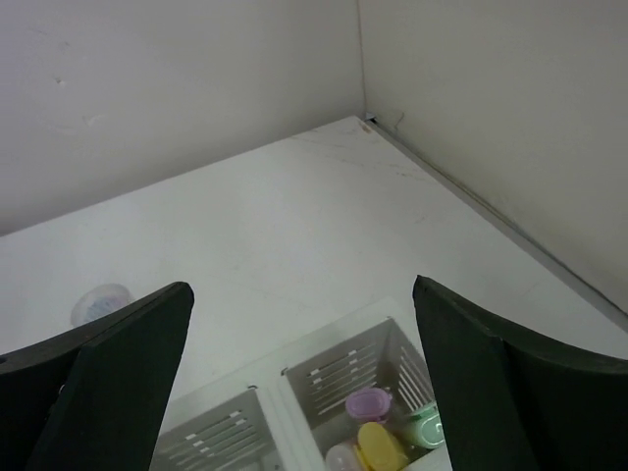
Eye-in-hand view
Need depth of point column 335, row 351 from the camera. 0.235 meters
Compared with point column 555, row 324, is point column 199, row 56 closer to the camera? No
What's the distance from my viewpoint to point column 577, row 281? 0.403 meters
In terms of distance from the camera, does point column 144, row 146 exceed point column 345, row 226? Yes
